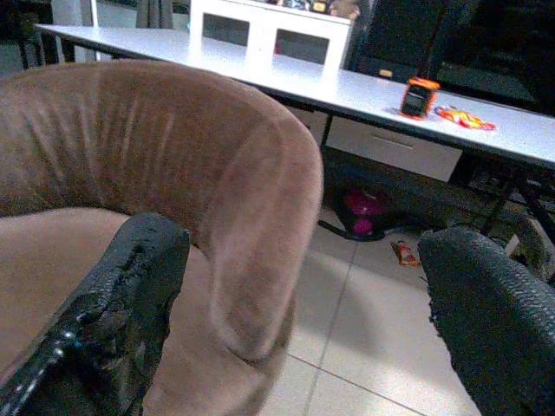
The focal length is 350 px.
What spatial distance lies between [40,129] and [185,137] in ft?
1.072

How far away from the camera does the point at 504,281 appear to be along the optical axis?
0.068m

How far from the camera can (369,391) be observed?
99.0cm

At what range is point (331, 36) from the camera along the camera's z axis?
1379 mm

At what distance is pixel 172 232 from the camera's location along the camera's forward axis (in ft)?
0.300

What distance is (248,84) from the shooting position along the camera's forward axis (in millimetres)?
882

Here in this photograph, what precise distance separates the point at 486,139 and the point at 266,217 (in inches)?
23.75

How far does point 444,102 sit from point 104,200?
1049mm

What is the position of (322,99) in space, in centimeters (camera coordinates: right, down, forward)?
(10.8, -25.4, 85.6)

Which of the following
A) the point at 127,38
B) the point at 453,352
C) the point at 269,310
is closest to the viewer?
the point at 453,352

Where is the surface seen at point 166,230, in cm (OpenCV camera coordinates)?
(-2.9, 0.7, 9.0)

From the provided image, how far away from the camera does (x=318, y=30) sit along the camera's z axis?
54.45 inches

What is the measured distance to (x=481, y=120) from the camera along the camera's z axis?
972 millimetres

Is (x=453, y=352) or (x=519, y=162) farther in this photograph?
(x=519, y=162)

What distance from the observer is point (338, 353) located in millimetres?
1083

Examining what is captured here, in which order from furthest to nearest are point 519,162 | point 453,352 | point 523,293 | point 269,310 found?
1. point 519,162
2. point 269,310
3. point 453,352
4. point 523,293

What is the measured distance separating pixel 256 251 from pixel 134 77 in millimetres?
568

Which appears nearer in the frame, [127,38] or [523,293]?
[523,293]

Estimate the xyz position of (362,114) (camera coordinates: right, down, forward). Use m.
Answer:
(0.198, -0.209, 0.828)

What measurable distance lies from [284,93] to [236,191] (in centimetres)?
33.0

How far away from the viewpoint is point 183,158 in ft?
2.571

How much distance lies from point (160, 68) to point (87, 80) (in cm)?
17.2

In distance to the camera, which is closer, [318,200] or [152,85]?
[318,200]
